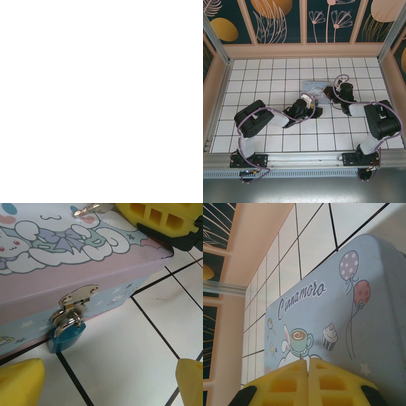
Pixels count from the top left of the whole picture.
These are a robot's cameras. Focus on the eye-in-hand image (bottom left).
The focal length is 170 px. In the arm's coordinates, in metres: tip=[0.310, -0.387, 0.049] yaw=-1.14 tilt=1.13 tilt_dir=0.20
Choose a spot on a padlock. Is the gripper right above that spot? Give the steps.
Padlock: pixel (67, 334)
Spot straight below the gripper: (86, 379)
Gap right in the image: about -0.024 m
Gap up in the image: about 0.021 m
Image right, in the arm's axes = (cos(yaw), sin(yaw)) = (cos(-1.14), sin(-1.14)) = (0.418, -0.909)
Image up, in the arm's axes = (-sin(yaw), cos(yaw)) = (0.909, 0.418)
Move = gap right * image right + gap up * image up = -0.024 * (0.418, -0.909) + 0.021 * (0.909, 0.418) = (0.009, 0.031) m
Goal = tip + move = (0.310, -0.387) + (0.009, 0.031) = (0.319, -0.356) m
Distance to move = sqrt(0.009^2 + 0.031^2) = 0.032 m
Lined up (within 0.02 m)? 0.032 >= 0.02, so no
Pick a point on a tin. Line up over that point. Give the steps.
Tin: pixel (113, 275)
Spot straight below the gripper: (86, 379)
Gap right in the image: about -0.015 m (measured in the arm's xy plane; from this camera angle, the point appears right of the landing spot)
Gap up in the image: about 0.033 m
Image right, in the arm's axes = (cos(yaw), sin(yaw)) = (cos(-1.14), sin(-1.14)) = (0.418, -0.909)
Image up, in the arm's axes = (-sin(yaw), cos(yaw)) = (0.909, 0.418)
Move = gap right * image right + gap up * image up = -0.015 * (0.418, -0.909) + 0.033 * (0.909, 0.418) = (0.024, 0.027) m
Goal = tip + move = (0.310, -0.387) + (0.024, 0.027) = (0.334, -0.360) m
Distance to move = sqrt(0.024^2 + 0.027^2) = 0.036 m
Lined up before moving (within 0.02 m)? 0.036 >= 0.02, so no
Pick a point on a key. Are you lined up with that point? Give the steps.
Key: pixel (92, 209)
Spot straight below the gripper: (86, 379)
Gap right in the image: about -0.031 m (measured in the arm's xy plane; from this camera angle, the point appears right of the landing spot)
Gap up in the image: about 0.077 m
Image right, in the arm's axes = (cos(yaw), sin(yaw)) = (cos(-1.14), sin(-1.14)) = (0.418, -0.909)
Image up, in the arm's axes = (-sin(yaw), cos(yaw)) = (0.909, 0.418)
Move = gap right * image right + gap up * image up = -0.031 * (0.418, -0.909) + 0.077 * (0.909, 0.418) = (0.057, 0.060) m
Goal = tip + move = (0.310, -0.387) + (0.057, 0.060) = (0.367, -0.327) m
Distance to move = sqrt(0.057^2 + 0.060^2) = 0.083 m
Lined up (within 0.02 m)? 0.083 >= 0.02, so no
